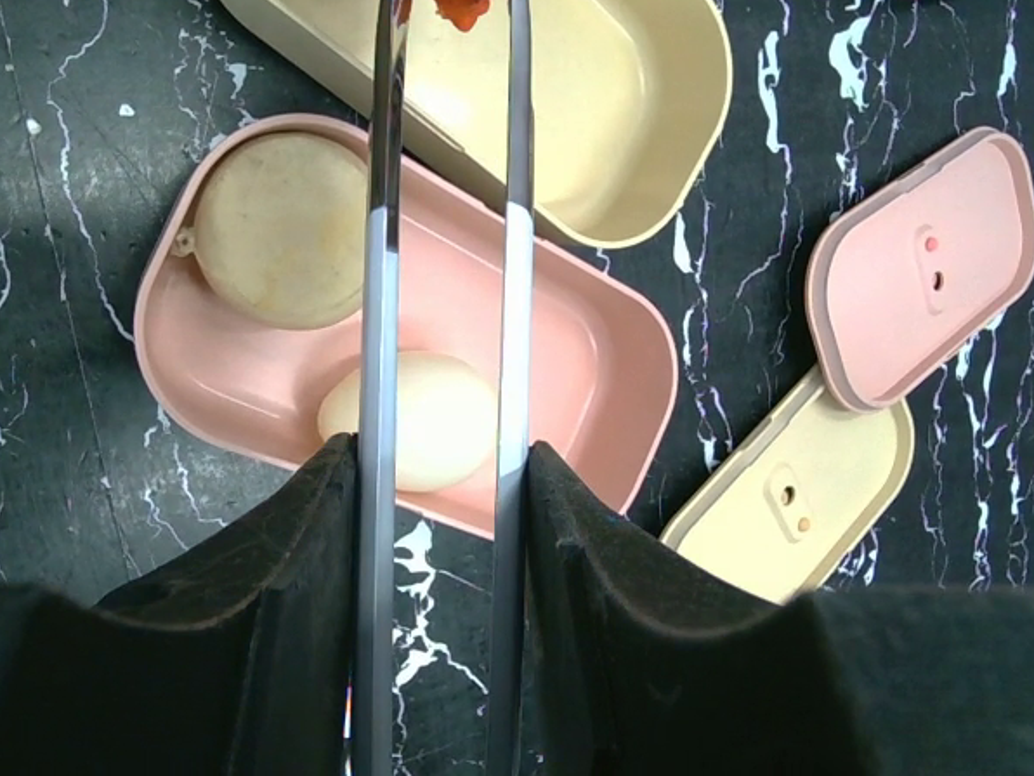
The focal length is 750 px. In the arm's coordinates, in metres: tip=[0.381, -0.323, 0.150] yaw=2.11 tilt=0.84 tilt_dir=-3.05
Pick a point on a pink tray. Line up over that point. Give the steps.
Pink tray: pixel (238, 375)
Spot straight below the gripper: (288, 372)
Offset right in the picture ≈ -0.017 m
Offset up in the picture ≈ -0.001 m
Picture right, in the arm's axes = (cos(yaw), sin(yaw)) = (cos(2.11), sin(2.11)) = (-0.513, 0.858)
Picture up, in the arm's axes = (-sin(yaw), cos(yaw)) = (-0.858, -0.513)
Move = offset right × picture right + offset up × picture up = -0.017 × (-0.513, 0.858) + (-0.001) × (-0.858, -0.513) = (0.010, -0.014) m
Target = tip + move = (0.381, -0.323) + (0.010, -0.014) = (0.391, -0.337) m
Distance to move = √(0.010² + (-0.014)²) = 0.017 m
Lined up already (within 0.02 m)? 0.017 < 0.02, so yes
